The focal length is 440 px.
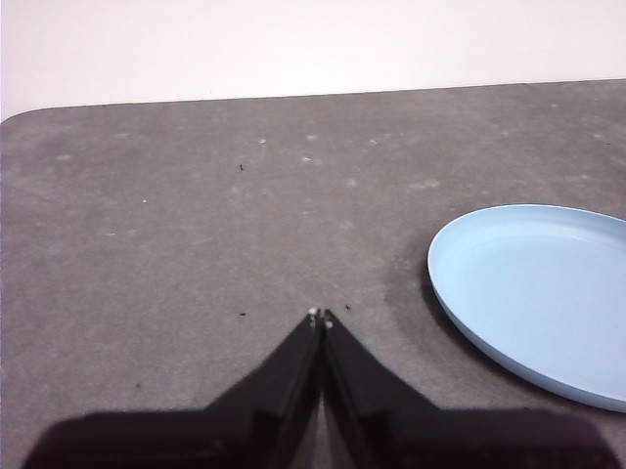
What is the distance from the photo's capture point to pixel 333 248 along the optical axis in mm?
376

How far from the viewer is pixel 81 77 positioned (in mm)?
689

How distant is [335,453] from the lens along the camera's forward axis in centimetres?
10.2

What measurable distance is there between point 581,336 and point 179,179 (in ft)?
1.313

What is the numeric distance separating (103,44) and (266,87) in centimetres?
25.0

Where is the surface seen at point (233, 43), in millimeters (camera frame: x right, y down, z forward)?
(-136, -300, 696)

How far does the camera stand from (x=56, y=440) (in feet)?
0.175

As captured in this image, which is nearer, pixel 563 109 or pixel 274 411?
pixel 274 411

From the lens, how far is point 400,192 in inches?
18.15

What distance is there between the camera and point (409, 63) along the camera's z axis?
2.476 feet

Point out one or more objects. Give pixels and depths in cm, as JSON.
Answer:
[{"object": "large round shallow light-blue plate", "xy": [538, 293], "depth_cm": 32.1}]

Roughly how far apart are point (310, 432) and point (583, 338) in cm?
24.5

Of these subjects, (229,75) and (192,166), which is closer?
(192,166)

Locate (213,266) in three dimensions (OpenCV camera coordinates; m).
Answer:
(-0.085, 0.025, 0.355)

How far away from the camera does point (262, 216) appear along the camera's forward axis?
0.420 metres

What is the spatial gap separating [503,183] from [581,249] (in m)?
0.134

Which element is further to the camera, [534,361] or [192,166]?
[192,166]

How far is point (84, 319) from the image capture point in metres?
0.304
